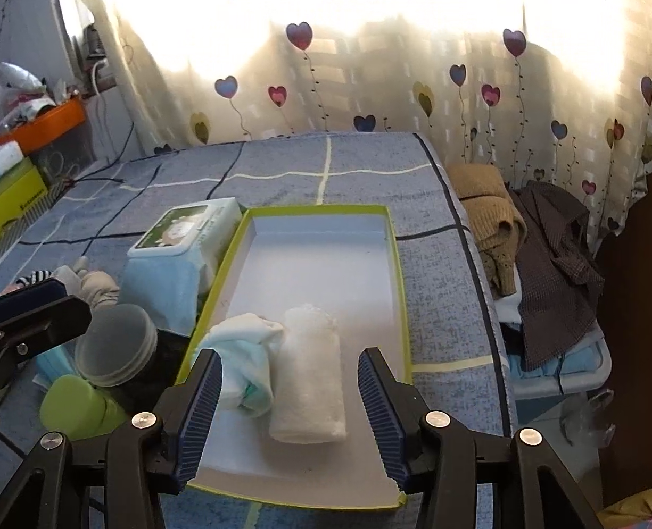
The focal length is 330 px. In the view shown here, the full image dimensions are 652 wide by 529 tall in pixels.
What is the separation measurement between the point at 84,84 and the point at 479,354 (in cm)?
100.9

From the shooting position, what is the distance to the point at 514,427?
0.178 metres

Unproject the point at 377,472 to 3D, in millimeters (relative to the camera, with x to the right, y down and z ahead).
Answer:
(36, 129, 173)

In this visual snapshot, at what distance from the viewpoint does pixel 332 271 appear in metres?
0.314

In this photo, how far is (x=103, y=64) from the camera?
598 mm

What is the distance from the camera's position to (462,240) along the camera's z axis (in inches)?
12.40

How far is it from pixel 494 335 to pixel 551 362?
454mm

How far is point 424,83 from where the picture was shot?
56.5 centimetres

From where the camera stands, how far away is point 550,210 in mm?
643

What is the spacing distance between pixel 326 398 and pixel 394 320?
96 mm

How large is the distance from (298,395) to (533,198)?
0.744m

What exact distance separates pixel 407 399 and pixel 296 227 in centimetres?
28.8

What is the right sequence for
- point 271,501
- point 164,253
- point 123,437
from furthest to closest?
point 164,253, point 271,501, point 123,437

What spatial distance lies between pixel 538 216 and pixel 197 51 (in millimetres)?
824

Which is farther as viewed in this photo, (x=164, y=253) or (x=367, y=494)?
(x=164, y=253)

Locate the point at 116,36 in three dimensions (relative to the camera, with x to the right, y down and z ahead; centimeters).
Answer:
(-41.3, -48.1, 44.8)

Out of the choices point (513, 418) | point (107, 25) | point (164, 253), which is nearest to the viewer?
point (513, 418)

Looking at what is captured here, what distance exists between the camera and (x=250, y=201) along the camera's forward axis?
422 millimetres

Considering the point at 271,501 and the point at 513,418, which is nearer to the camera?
the point at 271,501

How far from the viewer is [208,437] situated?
0.640 feet

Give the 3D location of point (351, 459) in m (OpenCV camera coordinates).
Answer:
(0.019, 0.123, 0.181)

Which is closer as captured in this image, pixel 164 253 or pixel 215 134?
pixel 164 253

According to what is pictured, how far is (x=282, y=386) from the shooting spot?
19.6cm
